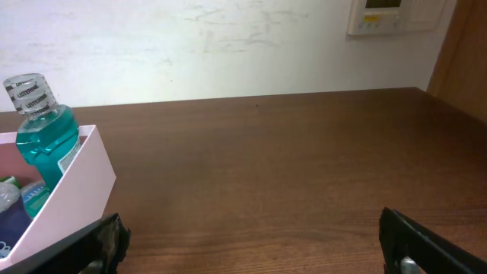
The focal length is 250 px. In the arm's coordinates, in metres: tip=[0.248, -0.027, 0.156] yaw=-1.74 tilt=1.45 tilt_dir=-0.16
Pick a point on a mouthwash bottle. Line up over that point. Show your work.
Mouthwash bottle: at (48, 138)
Spot straight below the gripper: below the image
Offset right in the image ≈ -0.191 m
Offset up in the image ≈ 0.139 m
Image right, in the arm's axes = (cos(yaw), sin(yaw)) = (cos(-1.74), sin(-1.74)) = (-0.168, -0.986)
Image up, in the arm's axes = (-sin(yaw), cos(yaw)) = (0.986, -0.168)
Move = offset right × image right + offset up × image up = -0.191 × (-0.168, -0.986) + 0.139 × (0.986, -0.168) = (0.169, 0.165) m
Goal = tip + move = (0.248, -0.027) + (0.169, 0.165) = (0.417, 0.138) m
Distance to move = √(0.169² + 0.165²) = 0.236 m
Already lined up (within 0.02 m)? 0.236 ≥ 0.02, so no
